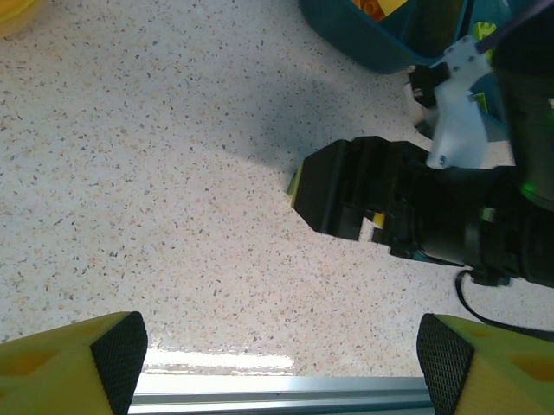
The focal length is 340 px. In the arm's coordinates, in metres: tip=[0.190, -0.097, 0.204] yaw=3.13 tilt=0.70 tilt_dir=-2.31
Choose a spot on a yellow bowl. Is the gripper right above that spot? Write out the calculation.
Yellow bowl: at (14, 16)
Spot straight below the gripper: (162, 256)
Gap right in the picture ≈ -0.088 m
Gap up in the picture ≈ 0.141 m
Picture right, in the arm's axes = (cos(yaw), sin(yaw)) = (cos(3.13), sin(3.13)) = (-1.000, 0.012)
Picture up, in the arm's axes = (-sin(yaw), cos(yaw)) = (-0.012, -1.000)
Move = gap right × picture right + gap up × picture up = -0.088 × (-1.000, 0.012) + 0.141 × (-0.012, -1.000) = (0.086, -0.142) m
New position = tip + move = (0.190, -0.097) + (0.086, -0.142) = (0.276, -0.239) m
Length of the move = √(0.086² + (-0.142)²) = 0.166 m
Lined up (within 0.02 m)? 0.166 ≥ 0.02, so no
